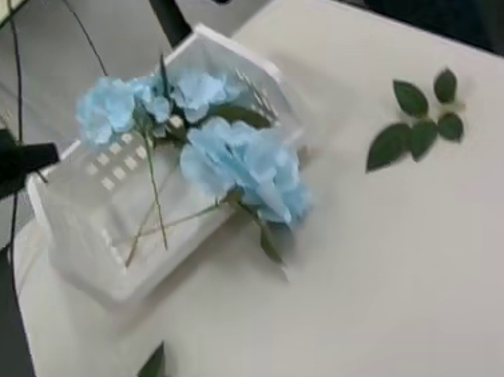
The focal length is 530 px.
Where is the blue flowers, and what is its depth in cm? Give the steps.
Pixel: (237, 165)
Opposite edges: (189, 131), (309, 199)
Apparent span = √((309 − 189)² + (199 − 131)²) = 138 px
Physical span ≈ 16.2 cm
Distance from the camera = focal length × physical span / apparent span = 530 × 16.2 / 138 = 62.2 cm
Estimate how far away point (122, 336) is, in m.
0.68
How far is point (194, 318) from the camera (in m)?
0.64
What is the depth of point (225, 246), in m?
0.69
